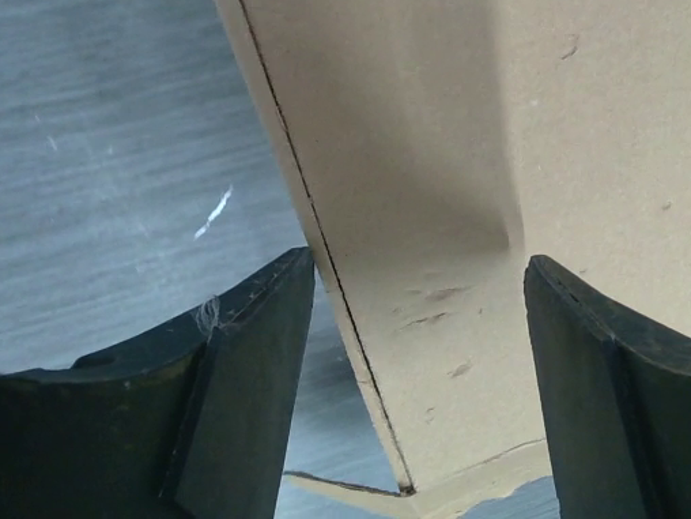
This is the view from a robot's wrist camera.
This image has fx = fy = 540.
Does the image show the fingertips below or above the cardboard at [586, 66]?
below
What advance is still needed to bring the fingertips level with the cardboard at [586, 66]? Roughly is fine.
0.04 meters
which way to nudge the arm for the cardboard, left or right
right
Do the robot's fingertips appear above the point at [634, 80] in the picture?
no
